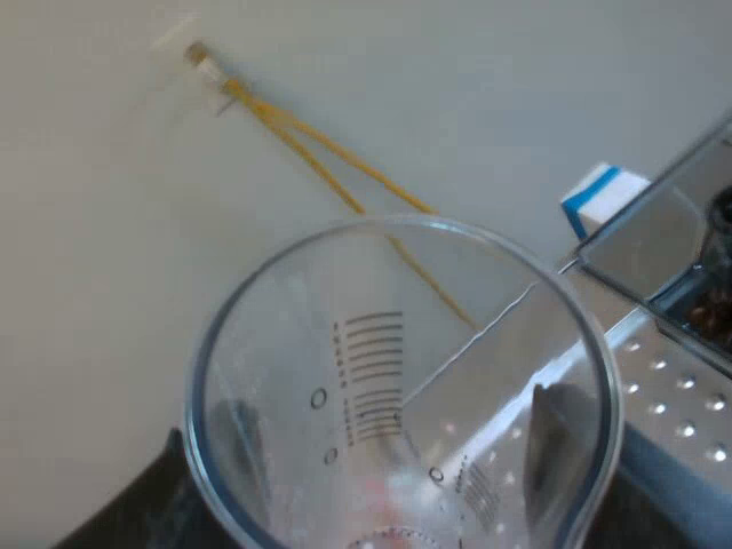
Q1. Depth reading at the spot at <655, 118>?
A1. about 117.6 cm

Q2. Depth reading at the spot at <61, 127>?
A2. about 86.6 cm

Q3. Depth reading at the spot at <595, 132>?
A3. about 116.0 cm

Q4. Depth reading at the spot at <455, 54>?
A4. about 104.1 cm

Q5. Depth reading at the spot at <479, 77>?
A5. about 107.0 cm

Q6. Depth reading at the spot at <80, 511>?
A6. about 113.8 cm

Q7. So how far away from us is the spot at <10, 442> in this picture?
A7. about 103.0 cm

